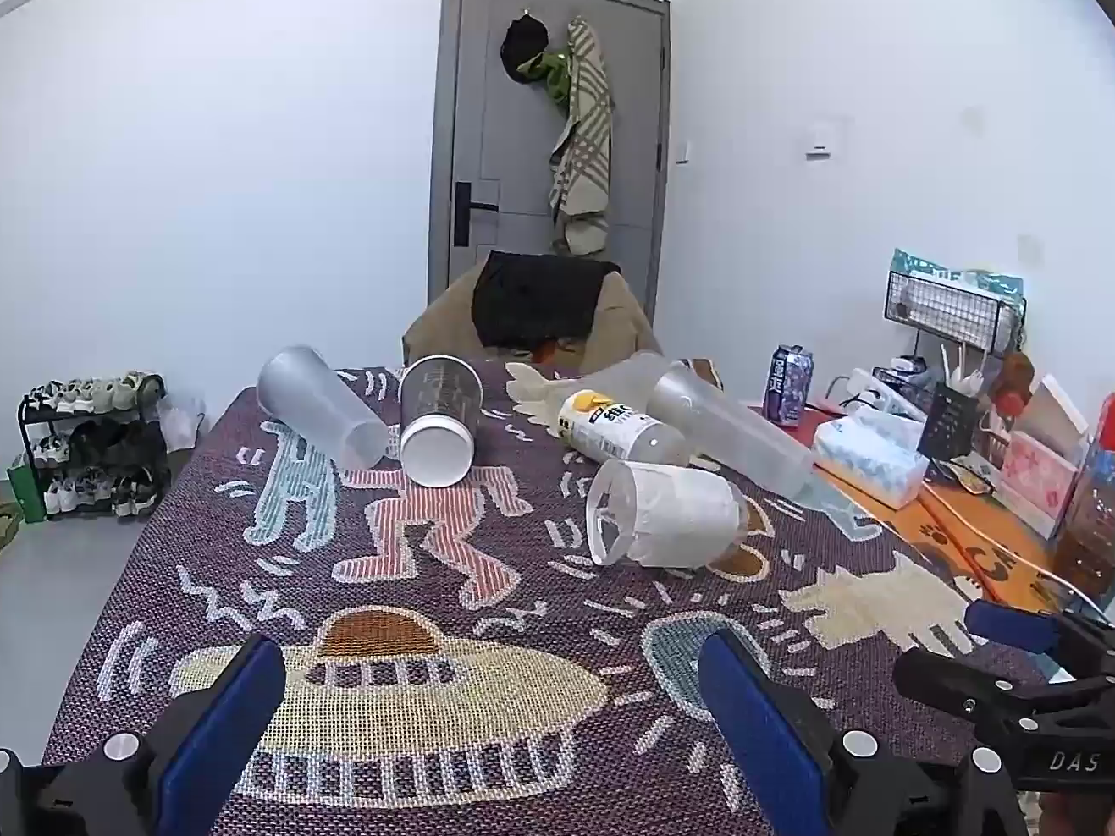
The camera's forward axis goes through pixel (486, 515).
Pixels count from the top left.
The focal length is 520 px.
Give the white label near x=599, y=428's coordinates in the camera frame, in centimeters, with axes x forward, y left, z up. (47.2, -10.2, 5.8)
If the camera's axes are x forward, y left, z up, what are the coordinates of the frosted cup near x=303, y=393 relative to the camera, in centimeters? (48.1, 18.1, 9.5)
